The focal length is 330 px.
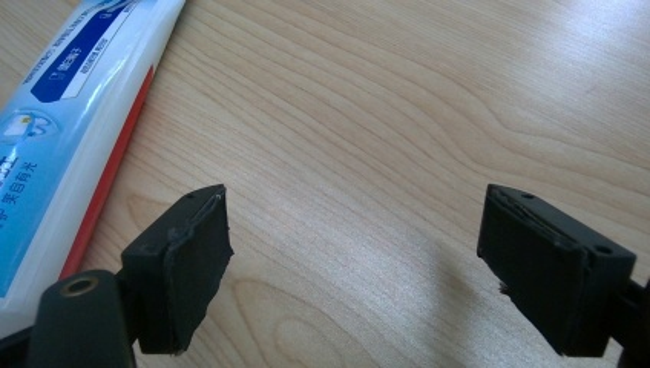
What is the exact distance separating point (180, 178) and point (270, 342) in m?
0.074

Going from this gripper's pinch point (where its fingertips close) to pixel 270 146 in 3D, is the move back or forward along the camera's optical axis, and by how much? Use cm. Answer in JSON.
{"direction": "forward", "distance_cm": 3.1}

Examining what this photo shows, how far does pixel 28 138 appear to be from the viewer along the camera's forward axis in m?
0.105

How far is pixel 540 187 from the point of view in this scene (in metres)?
0.131

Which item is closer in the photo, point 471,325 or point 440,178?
point 471,325

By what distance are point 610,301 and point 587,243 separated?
0.036 feet

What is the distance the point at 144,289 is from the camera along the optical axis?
6.1cm

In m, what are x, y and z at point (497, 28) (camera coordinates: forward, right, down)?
(0.180, 0.094, -0.085)

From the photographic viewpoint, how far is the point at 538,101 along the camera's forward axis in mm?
153

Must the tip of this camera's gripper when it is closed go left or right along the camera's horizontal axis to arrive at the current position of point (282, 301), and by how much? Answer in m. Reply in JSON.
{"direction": "left", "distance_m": 0.023}

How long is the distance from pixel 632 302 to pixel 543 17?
182 millimetres

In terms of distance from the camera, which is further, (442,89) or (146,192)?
(442,89)

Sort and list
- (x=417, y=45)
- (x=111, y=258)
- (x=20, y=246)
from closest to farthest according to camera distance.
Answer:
(x=20, y=246) → (x=111, y=258) → (x=417, y=45)

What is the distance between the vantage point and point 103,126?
123 millimetres

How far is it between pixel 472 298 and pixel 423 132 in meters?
0.070

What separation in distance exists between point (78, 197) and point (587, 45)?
0.239 m

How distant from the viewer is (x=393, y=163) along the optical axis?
0.138 meters

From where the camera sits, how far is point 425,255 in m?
0.119

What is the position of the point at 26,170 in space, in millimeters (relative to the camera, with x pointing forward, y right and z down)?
(100, -90, -4)

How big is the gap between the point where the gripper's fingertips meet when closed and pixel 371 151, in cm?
3.7

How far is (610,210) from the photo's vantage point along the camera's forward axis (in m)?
0.126

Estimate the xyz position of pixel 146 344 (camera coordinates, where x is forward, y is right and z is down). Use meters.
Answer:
(0.064, -0.035, 0.031)

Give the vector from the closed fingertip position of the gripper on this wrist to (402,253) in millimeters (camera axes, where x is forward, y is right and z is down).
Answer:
(7, 19, 19)

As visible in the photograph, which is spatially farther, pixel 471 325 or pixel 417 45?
pixel 417 45

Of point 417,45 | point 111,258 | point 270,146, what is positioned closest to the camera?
point 111,258

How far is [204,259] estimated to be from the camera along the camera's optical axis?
7.7 centimetres

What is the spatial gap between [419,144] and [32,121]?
0.460 ft
